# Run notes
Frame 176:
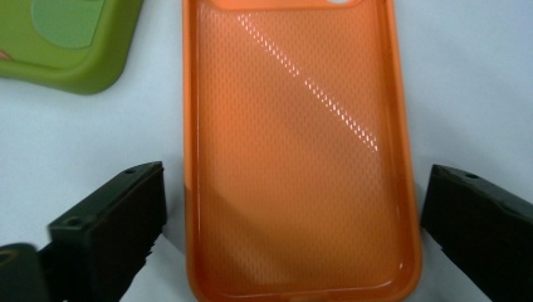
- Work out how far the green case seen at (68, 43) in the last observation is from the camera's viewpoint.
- 3.8 in
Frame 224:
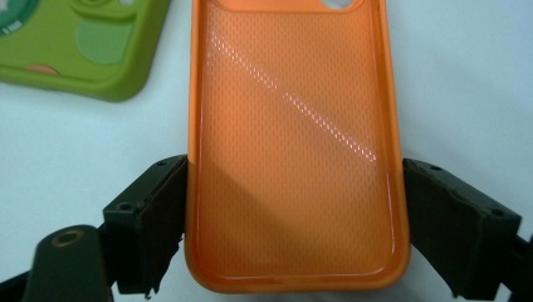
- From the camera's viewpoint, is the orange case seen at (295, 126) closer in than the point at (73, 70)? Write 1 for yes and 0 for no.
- 1
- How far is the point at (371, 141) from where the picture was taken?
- 3.6 in
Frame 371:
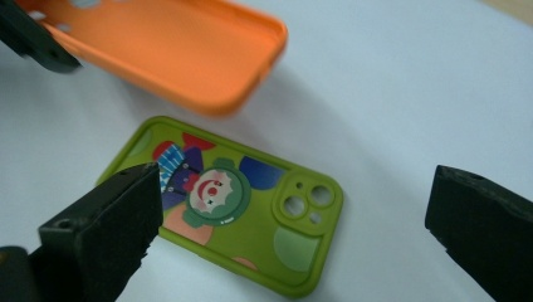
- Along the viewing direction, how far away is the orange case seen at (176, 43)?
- 6.0 in
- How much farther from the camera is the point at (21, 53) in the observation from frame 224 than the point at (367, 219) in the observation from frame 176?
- 1.0 in
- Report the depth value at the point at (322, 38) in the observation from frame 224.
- 3.9 in
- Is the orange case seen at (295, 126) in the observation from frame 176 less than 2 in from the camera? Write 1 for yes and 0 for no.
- 0
